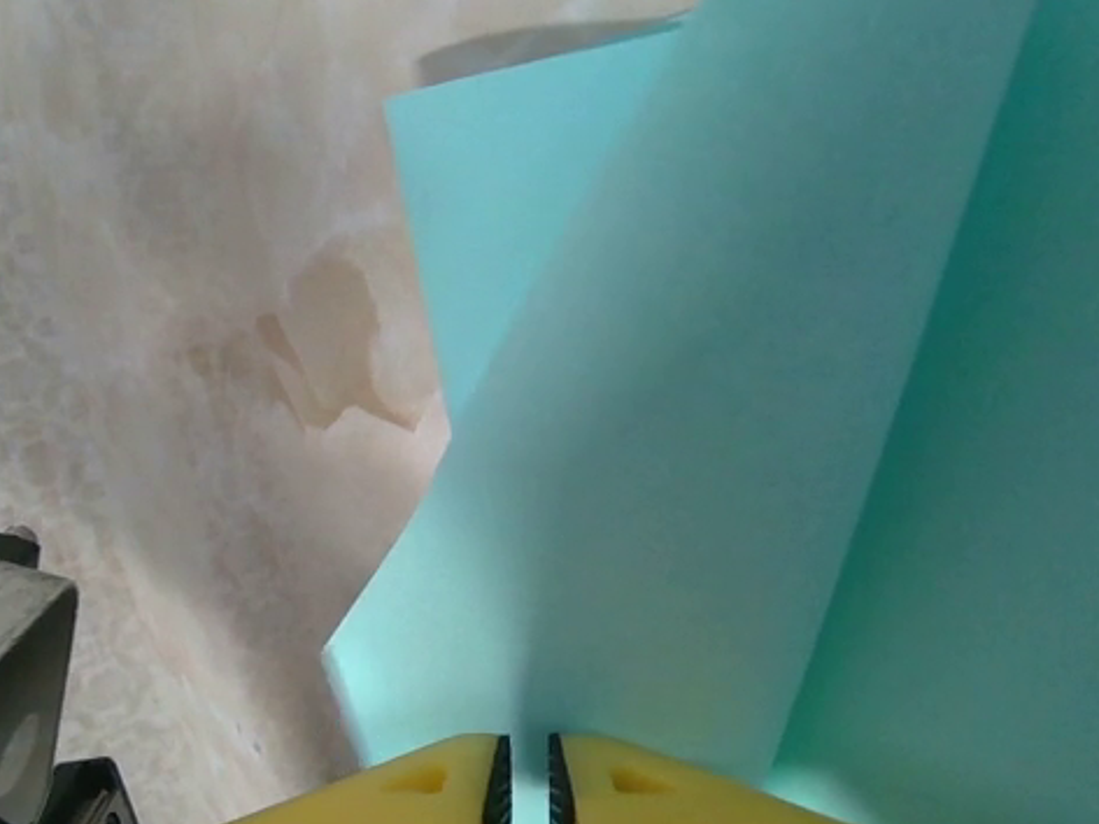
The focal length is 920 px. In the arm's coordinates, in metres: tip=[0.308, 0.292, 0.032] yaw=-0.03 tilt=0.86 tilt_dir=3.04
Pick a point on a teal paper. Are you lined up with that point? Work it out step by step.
Teal paper: at (1034, 694)
Going straight down, the gripper lands at: (553, 764)
Error right in the image ≈ 0.036 m
Error up in the image ≈ 0.020 m
Image right, in the arm's axes = (cos(yaw), sin(yaw)) = (cos(-0.03), sin(-0.03)) = (1.000, -0.030)
Image up, in the arm's axes = (-sin(yaw), cos(yaw)) = (0.030, 1.000)
Move = error right · image right + error up · image up = 0.036 · (1.000, -0.030) + 0.020 · (0.030, 1.000) = (0.037, 0.019) m
New position = tip + move = (0.308, 0.292) + (0.037, 0.019) = (0.345, 0.311) m
Distance to move = √(0.037² + 0.019²) = 0.042 m
Lined up (within 0.02 m)? 0.042 ≥ 0.02, so no
